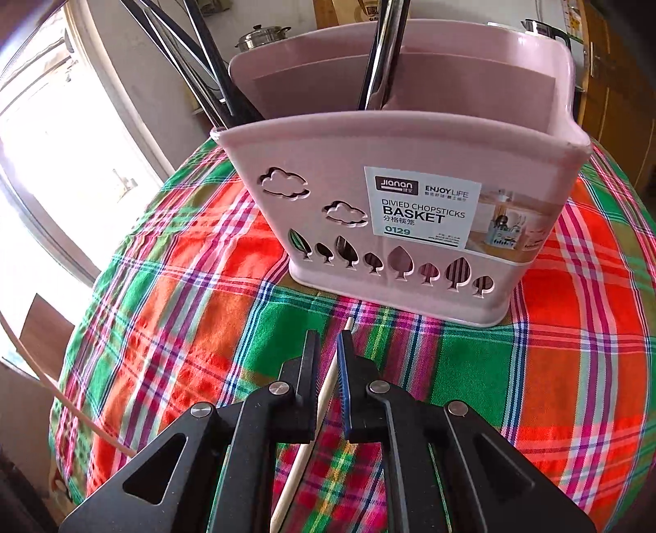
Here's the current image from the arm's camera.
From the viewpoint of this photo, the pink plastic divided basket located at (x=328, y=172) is 0.085m away.
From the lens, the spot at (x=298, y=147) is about 0.080m away.
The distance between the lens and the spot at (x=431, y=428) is 0.063m.
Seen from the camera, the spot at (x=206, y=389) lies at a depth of 0.138m.
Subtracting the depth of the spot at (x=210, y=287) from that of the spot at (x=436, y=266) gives -0.078m.
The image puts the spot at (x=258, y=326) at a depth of 0.152m.
